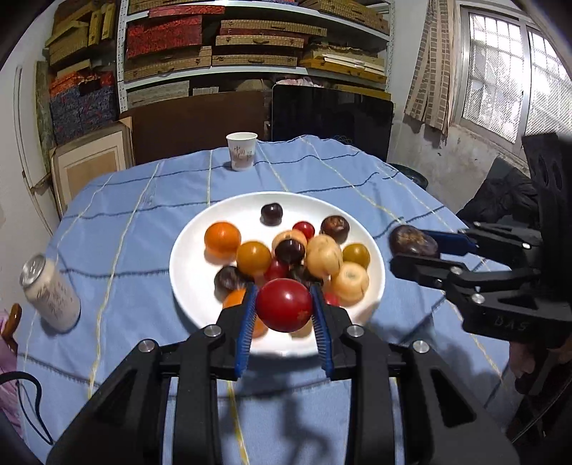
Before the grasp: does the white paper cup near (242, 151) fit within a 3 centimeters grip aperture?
no
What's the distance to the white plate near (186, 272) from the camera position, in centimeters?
~23.3 centimeters
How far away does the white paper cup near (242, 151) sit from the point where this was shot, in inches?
~18.6 inches
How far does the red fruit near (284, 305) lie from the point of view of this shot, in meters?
~0.100 meters
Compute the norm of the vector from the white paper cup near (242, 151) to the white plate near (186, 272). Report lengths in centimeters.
~33.5 centimeters
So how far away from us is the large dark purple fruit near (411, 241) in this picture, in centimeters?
~13.8 centimeters
